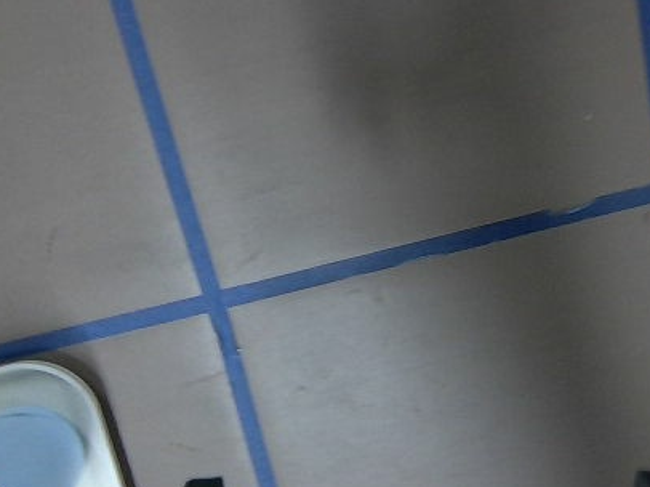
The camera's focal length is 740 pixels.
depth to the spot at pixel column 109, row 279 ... 385 mm
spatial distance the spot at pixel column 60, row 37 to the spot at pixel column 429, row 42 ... 174 mm
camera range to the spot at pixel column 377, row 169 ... 367 mm
